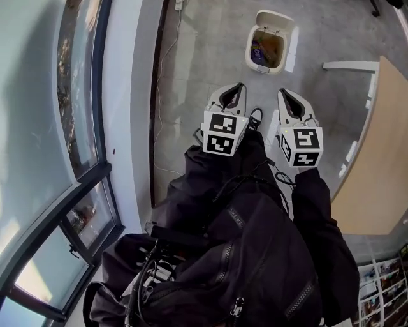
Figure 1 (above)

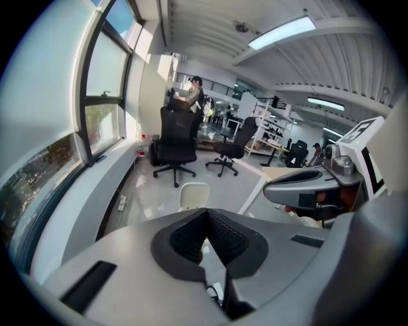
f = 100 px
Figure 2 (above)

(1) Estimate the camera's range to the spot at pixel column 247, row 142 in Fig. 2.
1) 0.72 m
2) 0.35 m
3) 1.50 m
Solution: 3)
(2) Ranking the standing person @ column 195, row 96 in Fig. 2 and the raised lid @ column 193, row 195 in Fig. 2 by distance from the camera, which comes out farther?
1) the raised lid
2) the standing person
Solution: 2)
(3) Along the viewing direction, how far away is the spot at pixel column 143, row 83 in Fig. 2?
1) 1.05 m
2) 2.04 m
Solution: 1)
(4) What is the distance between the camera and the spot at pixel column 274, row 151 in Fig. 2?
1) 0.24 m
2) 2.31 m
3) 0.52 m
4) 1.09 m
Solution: 2)
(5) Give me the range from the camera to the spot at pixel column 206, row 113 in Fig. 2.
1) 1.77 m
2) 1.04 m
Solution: 1)
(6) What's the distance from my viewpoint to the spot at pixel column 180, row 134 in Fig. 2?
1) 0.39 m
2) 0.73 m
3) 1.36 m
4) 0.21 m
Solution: 3)
